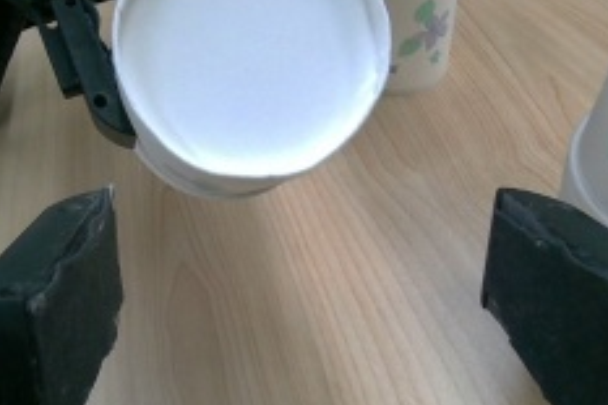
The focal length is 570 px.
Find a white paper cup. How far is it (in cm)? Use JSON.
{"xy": [251, 24], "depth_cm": 11.7}
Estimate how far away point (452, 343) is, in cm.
22.9
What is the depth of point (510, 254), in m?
0.09
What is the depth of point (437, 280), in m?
0.25
